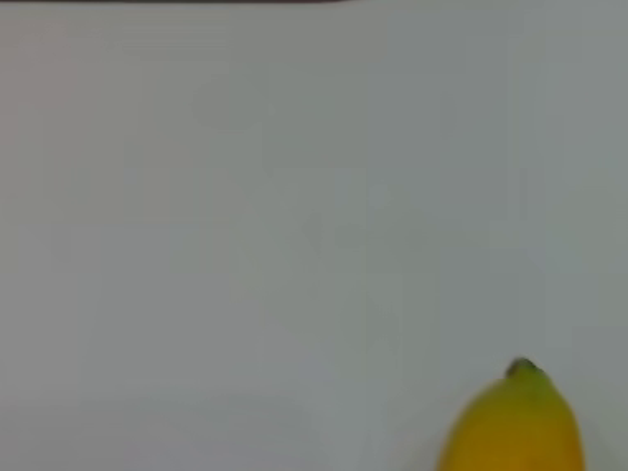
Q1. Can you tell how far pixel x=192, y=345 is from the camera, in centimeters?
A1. 34.6 cm or so.

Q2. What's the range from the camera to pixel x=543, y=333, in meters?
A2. 0.346 m from the camera.

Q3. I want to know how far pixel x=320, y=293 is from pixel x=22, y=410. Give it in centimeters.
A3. It's about 11.2 cm.

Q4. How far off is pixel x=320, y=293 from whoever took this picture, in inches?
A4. 14.2 in from the camera.

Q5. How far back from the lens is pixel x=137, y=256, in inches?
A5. 14.9 in from the camera.

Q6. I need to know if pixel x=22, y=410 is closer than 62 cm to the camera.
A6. Yes.

